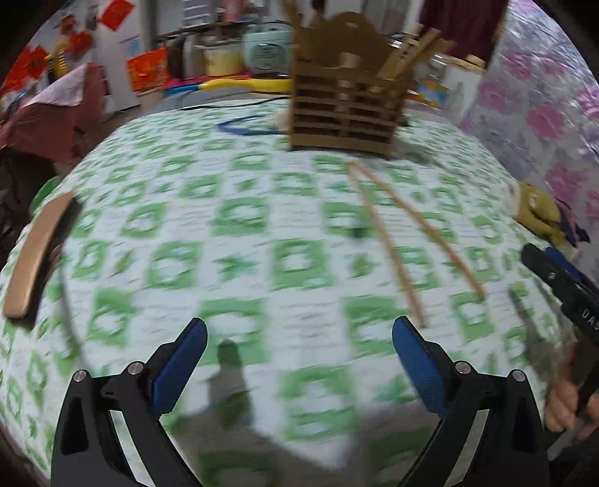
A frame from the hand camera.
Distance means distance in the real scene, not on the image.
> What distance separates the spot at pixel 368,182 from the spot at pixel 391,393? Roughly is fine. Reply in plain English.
The real-world distance between the spot at pixel 368,182 and the spot at pixel 391,393 is approximately 206 mm.
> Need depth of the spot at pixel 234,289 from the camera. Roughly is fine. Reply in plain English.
Along the camera's viewing axis, the spot at pixel 234,289 is 146 mm out.
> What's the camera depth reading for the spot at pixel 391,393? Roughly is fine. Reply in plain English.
The spot at pixel 391,393 lies at roughly 110 mm from the camera.
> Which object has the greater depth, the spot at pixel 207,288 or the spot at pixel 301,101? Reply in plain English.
Out of the spot at pixel 207,288 and the spot at pixel 301,101, the one further from the camera is the spot at pixel 301,101.
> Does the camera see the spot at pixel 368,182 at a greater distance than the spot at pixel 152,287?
Yes
